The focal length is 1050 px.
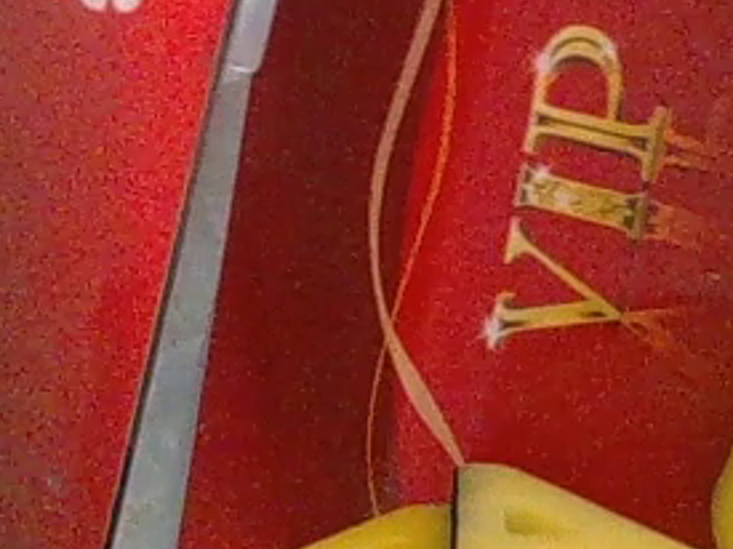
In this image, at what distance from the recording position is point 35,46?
3.26 inches

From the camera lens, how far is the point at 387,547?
0.266ft

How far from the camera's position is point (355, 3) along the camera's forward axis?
0.09m

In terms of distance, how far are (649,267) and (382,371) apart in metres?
0.03

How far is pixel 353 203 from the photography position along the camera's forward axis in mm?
95

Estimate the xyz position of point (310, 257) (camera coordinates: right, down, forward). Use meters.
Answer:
(-0.005, -0.002, 0.097)

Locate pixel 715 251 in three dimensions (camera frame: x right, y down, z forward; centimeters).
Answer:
(2.9, -0.2, 8.6)

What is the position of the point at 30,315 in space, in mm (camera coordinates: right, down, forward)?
(-28, 3, 90)

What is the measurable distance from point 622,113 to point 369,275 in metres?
0.03

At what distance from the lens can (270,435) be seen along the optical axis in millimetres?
101

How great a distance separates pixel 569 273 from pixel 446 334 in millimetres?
12

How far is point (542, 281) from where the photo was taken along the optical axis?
9.0cm

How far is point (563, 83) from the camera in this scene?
87 mm

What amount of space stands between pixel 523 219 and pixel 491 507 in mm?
24

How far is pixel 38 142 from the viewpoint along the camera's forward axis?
0.09 m

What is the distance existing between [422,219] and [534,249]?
0.01 meters

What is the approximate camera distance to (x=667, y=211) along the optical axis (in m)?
0.09
